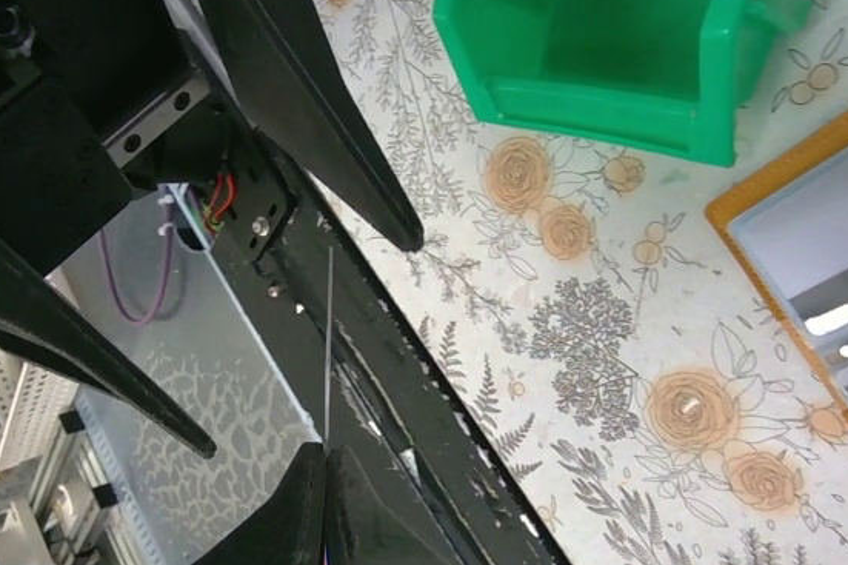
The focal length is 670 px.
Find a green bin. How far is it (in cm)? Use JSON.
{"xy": [627, 66], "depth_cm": 30.0}
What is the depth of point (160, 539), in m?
0.74
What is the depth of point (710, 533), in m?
0.32
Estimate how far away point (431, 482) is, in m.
0.43
